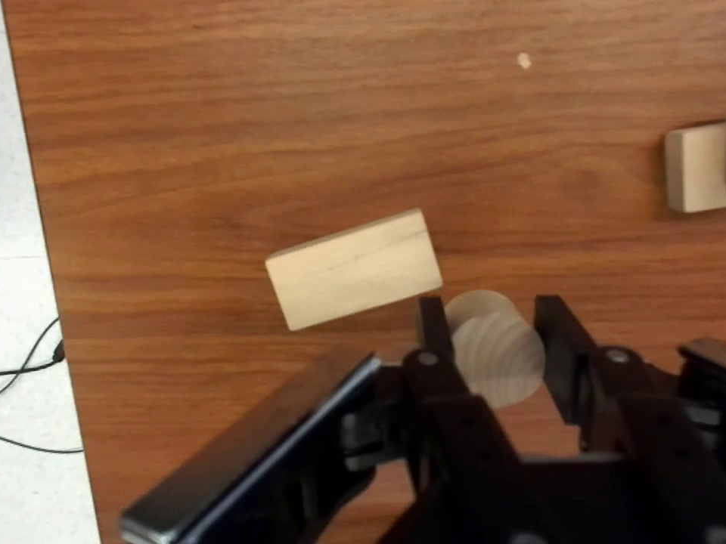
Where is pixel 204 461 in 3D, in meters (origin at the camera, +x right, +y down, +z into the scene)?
(-0.026, 0.032, 0.095)

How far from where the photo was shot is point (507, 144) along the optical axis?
21.0 cm

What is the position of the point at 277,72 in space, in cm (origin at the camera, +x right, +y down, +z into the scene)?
(-3.2, -7.6, 21.4)

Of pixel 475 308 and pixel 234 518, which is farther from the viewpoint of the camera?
pixel 475 308

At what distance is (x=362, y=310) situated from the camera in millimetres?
212

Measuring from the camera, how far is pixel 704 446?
88 mm

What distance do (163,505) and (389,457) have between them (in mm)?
51

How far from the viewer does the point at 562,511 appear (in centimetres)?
8.2

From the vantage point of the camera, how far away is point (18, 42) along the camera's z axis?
22.3cm

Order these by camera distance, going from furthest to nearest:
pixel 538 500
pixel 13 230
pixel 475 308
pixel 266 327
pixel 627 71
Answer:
1. pixel 13 230
2. pixel 266 327
3. pixel 627 71
4. pixel 475 308
5. pixel 538 500

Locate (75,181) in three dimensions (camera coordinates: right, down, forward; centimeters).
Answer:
(-11.5, -3.6, 23.3)

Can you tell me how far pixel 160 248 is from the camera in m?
0.234

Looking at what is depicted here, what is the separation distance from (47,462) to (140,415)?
3.538 feet

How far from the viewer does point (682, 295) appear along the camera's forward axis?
21.4 centimetres

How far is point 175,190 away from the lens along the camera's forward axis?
0.228 metres

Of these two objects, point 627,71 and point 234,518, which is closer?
point 234,518

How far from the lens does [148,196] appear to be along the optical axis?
0.230 metres

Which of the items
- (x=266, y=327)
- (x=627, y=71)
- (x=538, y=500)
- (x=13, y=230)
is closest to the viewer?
(x=538, y=500)

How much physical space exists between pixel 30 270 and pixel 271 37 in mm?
1017

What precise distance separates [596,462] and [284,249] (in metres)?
0.156

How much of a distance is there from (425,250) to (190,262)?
0.325 feet

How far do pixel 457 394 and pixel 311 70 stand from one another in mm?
151
